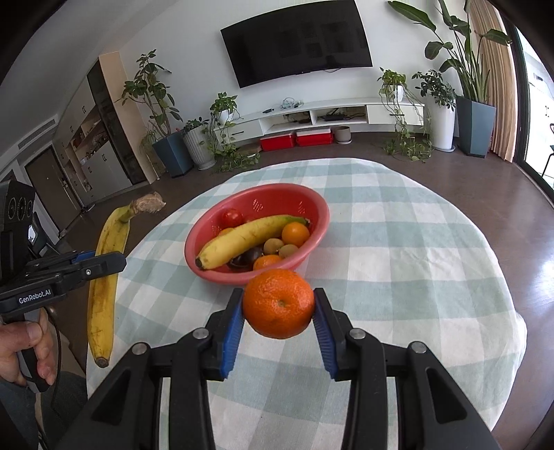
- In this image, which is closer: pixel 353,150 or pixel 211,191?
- Pixel 211,191, I think.
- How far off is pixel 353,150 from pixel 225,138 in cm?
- Just about 124 cm.
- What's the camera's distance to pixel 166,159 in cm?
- Maybe 221 cm.
